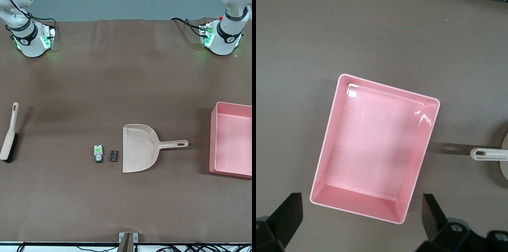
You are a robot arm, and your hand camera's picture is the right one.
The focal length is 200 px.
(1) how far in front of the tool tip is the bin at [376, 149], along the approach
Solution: roughly 42 centimetres
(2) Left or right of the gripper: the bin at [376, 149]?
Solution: right
